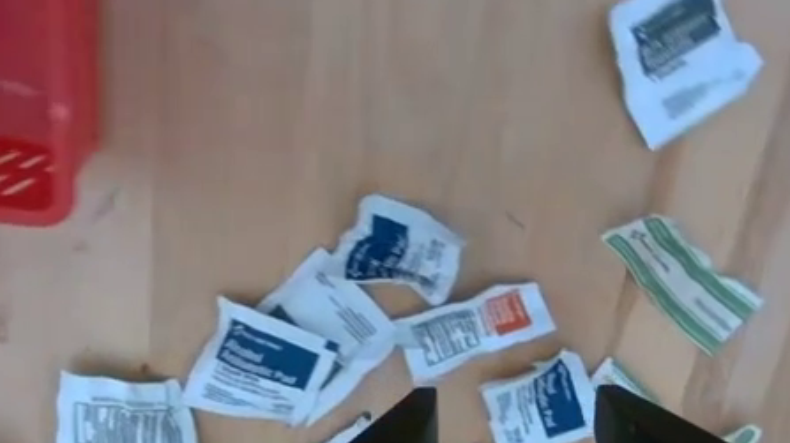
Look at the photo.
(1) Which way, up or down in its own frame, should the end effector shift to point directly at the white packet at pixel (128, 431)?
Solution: Down
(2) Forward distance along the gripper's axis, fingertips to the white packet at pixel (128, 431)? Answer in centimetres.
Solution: 9.3 centimetres
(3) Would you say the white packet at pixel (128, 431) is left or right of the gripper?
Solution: Left
